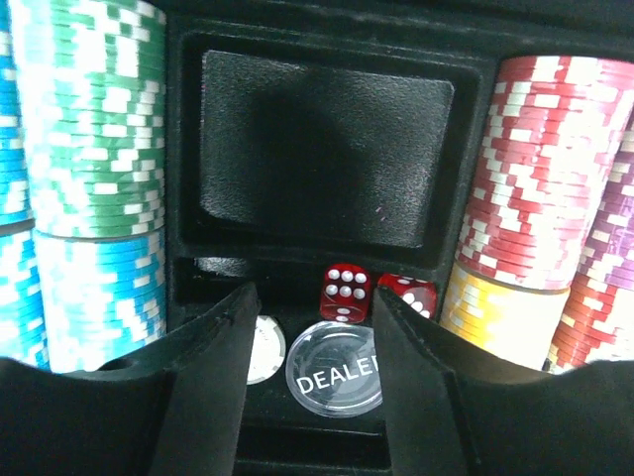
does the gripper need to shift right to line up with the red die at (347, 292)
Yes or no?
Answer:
yes
